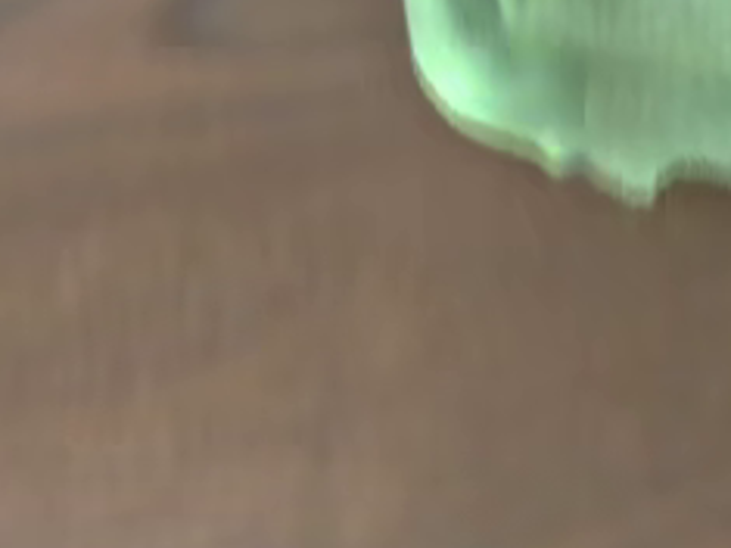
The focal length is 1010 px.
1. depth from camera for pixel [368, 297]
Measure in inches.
13.2 in
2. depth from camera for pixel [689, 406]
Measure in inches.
12.5 in
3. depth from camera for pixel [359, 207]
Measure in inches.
13.5 in
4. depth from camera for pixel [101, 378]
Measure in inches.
13.3 in
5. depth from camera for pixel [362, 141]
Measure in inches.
13.7 in
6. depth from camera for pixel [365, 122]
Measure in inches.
13.8 in
